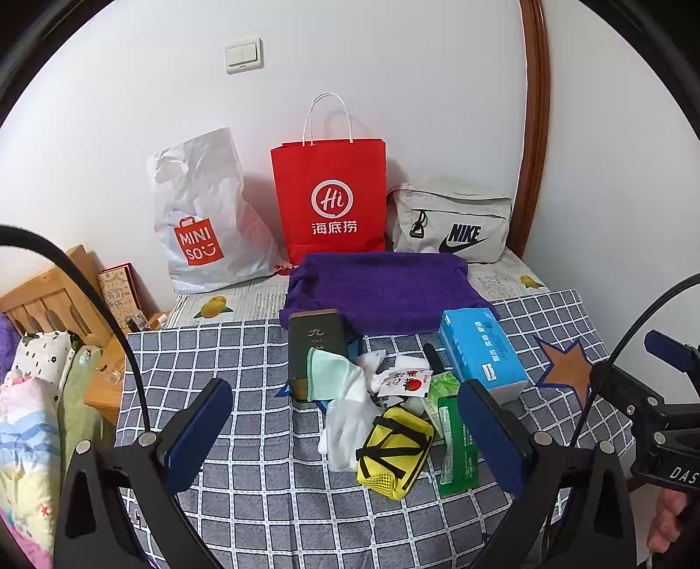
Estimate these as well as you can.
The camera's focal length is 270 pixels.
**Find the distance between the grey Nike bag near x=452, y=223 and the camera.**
56.2 cm.

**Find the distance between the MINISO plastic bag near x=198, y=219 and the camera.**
42.0 cm.

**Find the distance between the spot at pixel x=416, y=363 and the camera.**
36.6 cm.

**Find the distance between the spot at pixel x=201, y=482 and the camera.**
24.9 cm.

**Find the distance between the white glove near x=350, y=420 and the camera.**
29.3 cm.

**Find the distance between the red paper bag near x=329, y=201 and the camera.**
52.5 cm.

